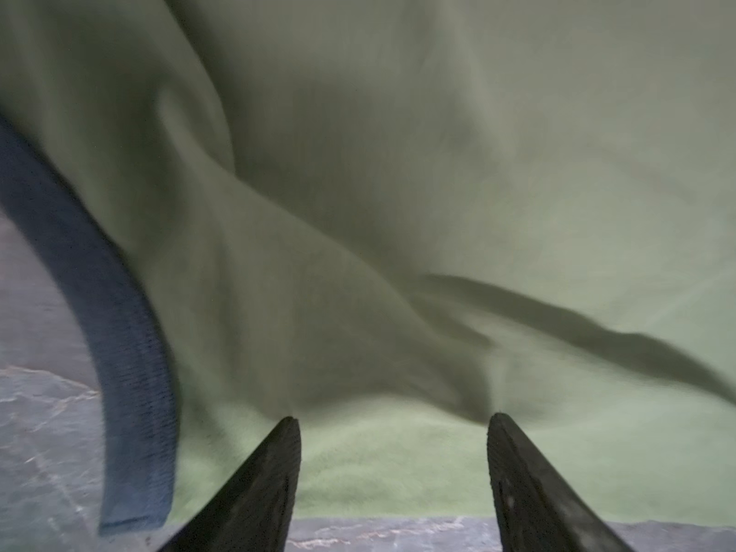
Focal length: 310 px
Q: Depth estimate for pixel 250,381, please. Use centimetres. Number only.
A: 11.6
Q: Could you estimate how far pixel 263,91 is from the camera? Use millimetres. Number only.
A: 89
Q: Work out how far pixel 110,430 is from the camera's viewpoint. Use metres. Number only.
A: 0.116
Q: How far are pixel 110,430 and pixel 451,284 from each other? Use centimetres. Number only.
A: 12.8
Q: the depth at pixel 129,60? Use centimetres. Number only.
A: 8.5
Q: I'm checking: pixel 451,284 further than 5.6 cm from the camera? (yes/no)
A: Yes
